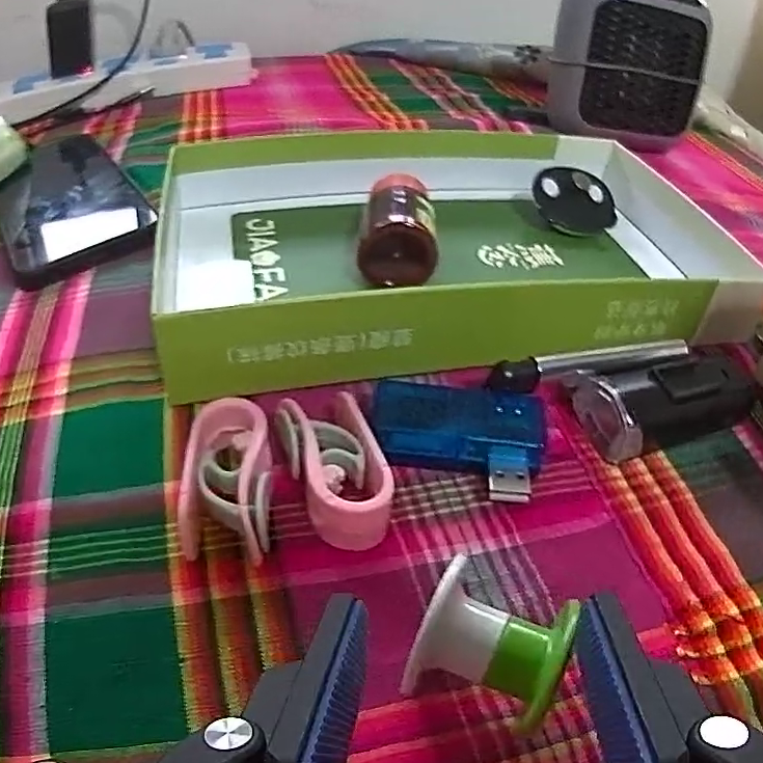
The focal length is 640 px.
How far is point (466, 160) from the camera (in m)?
0.314
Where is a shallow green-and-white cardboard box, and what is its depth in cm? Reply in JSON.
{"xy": [430, 343], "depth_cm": 20.8}
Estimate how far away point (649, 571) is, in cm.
17.7
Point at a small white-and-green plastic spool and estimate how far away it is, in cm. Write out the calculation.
Position in the image: (490, 649)
Endpoints: (423, 619), (563, 674)
Apparent span = √((563 - 423)² + (674 - 619)²) = 150 px
Real span ≈ 3.0 cm
Depth = focal length × real span / apparent span = 640 × 3.0 / 150 = 12.8 cm
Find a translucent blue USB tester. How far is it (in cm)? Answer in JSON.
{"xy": [461, 426], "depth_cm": 18.7}
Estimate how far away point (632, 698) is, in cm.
8.6
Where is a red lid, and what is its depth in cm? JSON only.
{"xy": [396, 184], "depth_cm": 24.9}
